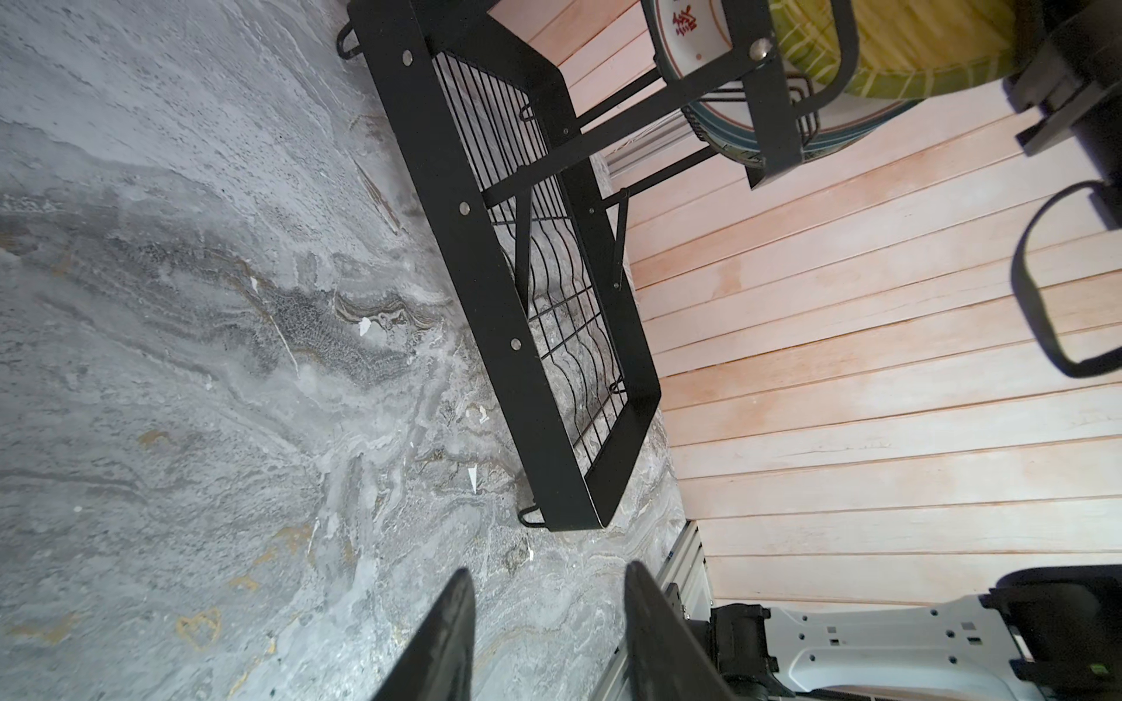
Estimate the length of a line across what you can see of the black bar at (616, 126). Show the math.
True span ≈ 16.4 cm
Endpoints: (483, 196), (749, 57)
Apparent span = sqrt((749 - 483)^2 + (196 - 57)^2) = 300 px
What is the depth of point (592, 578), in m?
0.422
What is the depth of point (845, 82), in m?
0.180
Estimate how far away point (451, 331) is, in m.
0.319
